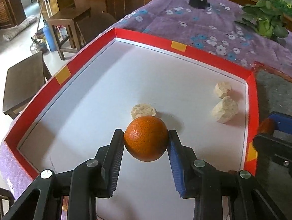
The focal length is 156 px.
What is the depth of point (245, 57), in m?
0.271
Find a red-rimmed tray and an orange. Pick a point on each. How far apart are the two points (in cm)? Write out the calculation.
Red-rimmed tray: at (86, 63), depth ≈ 23.1 cm
Orange: at (146, 138), depth ≈ 10.0 cm
Gap across the image ≈ 12.4 cm
Depth gap = 23.1 − 10.0 = 13.1 cm
Total distance = √(gap across the image² + depth gap²) = √(12.4² + 13.1²) = 18.0 cm
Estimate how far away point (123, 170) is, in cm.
14.3
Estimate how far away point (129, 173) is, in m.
0.140
